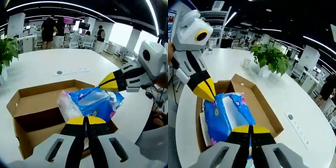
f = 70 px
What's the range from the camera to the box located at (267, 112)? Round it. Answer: 0.3 m
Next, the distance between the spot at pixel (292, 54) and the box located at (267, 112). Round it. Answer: 6.2 m
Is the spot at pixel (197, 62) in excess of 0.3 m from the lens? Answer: No
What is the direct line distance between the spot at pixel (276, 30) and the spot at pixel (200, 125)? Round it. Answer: 5.9 m
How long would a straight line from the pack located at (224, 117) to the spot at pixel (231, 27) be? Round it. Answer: 6.9 m
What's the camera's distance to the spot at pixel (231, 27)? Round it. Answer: 4.8 m
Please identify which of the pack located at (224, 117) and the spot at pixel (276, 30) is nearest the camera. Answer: The pack located at (224, 117)
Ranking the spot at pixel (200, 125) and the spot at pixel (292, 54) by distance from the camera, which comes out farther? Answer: The spot at pixel (292, 54)
